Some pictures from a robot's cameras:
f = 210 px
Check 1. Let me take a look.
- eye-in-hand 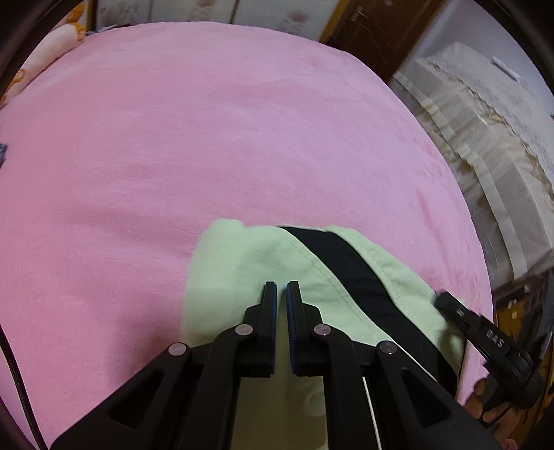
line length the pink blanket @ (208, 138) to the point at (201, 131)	1.7 centimetres.
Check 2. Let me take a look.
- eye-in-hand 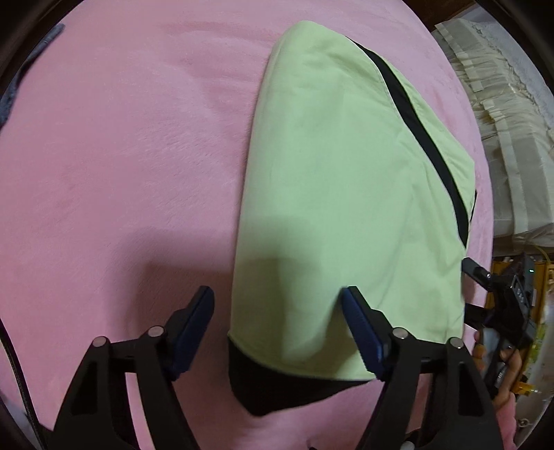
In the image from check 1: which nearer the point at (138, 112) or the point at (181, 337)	The point at (181, 337).
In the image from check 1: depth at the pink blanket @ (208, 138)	20.6 centimetres.
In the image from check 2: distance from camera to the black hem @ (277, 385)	11.8 centimetres.
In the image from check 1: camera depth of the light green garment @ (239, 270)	12.6 centimetres.
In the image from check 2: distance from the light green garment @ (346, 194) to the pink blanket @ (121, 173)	15.9 centimetres.
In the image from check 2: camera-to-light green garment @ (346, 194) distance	13.8 centimetres.
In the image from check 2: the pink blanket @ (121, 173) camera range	11.8 centimetres.
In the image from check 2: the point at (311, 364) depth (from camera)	11.6 centimetres.
